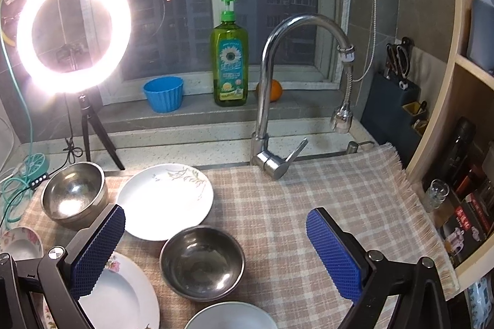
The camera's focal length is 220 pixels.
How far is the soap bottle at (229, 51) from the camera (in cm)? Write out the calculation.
Real size ≈ 9.0 cm
Endpoints: (210, 51), (248, 51)
Apparent size = 248 - 210 = 38 px
Depth = focal length * real size / apparent size = 220 * 9.0 / 38 = 52.1 cm
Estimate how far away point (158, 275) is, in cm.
28.6
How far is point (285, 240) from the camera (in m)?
0.323
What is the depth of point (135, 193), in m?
0.411
